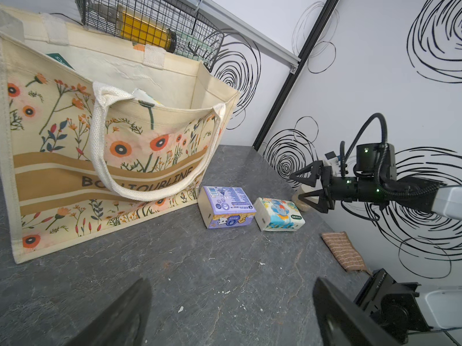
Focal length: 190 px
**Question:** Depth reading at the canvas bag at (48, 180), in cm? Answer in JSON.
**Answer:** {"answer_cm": 26.7}

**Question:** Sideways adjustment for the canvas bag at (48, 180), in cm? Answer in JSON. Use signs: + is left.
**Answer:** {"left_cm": 25.5}

